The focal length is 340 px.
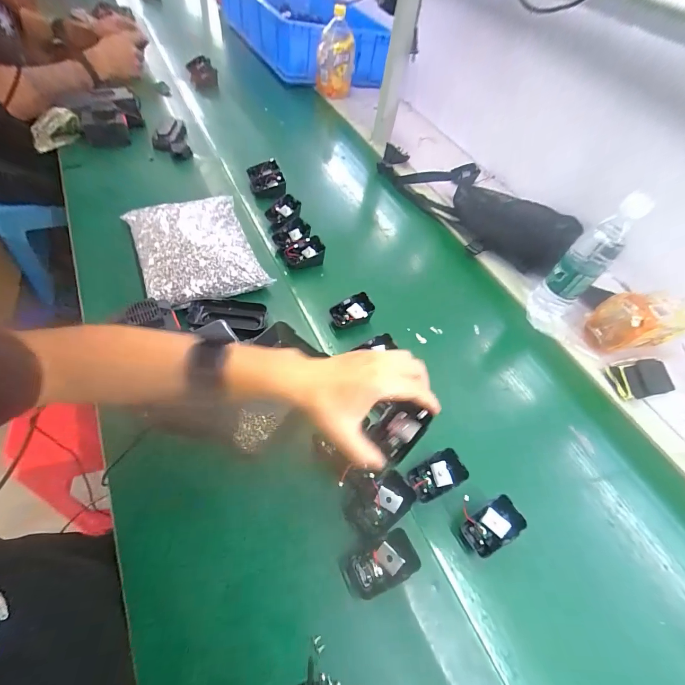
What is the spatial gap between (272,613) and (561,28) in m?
1.228

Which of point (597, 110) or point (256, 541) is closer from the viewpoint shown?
point (256, 541)

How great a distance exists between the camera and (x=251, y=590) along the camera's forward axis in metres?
0.340

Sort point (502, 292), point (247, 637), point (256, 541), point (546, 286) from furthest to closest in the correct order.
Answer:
point (502, 292) → point (546, 286) → point (256, 541) → point (247, 637)

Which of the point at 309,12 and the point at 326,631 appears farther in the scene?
the point at 309,12

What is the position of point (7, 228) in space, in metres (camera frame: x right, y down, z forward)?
(-0.969, -0.326, 1.055)

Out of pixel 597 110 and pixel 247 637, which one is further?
pixel 597 110

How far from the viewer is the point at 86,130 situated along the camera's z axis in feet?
2.501

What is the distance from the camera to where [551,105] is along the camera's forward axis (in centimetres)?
97.0

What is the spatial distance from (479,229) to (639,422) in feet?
1.524

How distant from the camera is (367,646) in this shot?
31.8 centimetres

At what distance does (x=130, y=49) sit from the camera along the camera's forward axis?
3.042 feet

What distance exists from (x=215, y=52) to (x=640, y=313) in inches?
73.61

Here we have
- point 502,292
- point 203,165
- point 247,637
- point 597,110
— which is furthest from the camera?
point 597,110

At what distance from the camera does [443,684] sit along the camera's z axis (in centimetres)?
30.3

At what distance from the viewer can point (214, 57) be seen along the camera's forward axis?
5.077 feet

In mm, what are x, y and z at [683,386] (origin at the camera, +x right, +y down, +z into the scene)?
(577, 77, 542)

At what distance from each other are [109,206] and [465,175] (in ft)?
2.816

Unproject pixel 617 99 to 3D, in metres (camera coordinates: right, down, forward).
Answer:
(0.703, -0.615, 0.866)

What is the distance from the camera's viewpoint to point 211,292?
53.0cm

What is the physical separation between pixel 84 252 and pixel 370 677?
1.019 meters

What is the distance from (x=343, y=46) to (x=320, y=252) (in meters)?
0.805

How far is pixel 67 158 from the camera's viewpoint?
767mm
